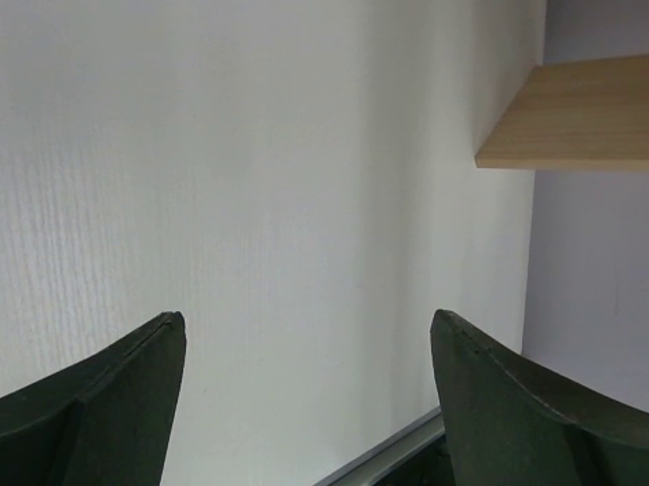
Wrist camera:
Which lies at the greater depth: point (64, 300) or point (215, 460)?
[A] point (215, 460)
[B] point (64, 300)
[A]

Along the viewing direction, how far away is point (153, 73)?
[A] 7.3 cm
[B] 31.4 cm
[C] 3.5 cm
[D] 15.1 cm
[B]

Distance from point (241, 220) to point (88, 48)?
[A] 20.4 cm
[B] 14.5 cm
[B]

